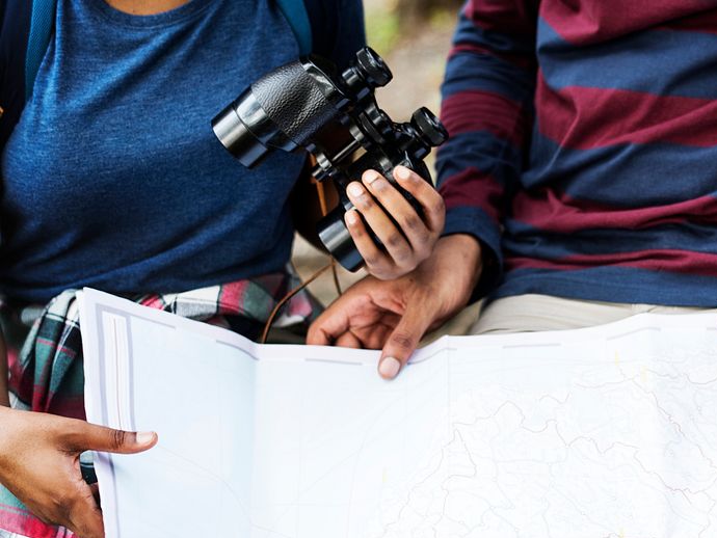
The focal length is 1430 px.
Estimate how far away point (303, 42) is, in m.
1.222
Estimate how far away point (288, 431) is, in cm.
111.6
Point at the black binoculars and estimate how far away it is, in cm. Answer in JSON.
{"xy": [316, 108], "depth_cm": 107.4}
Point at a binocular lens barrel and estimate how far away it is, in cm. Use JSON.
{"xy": [241, 130], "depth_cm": 108.2}
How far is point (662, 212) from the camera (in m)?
1.230
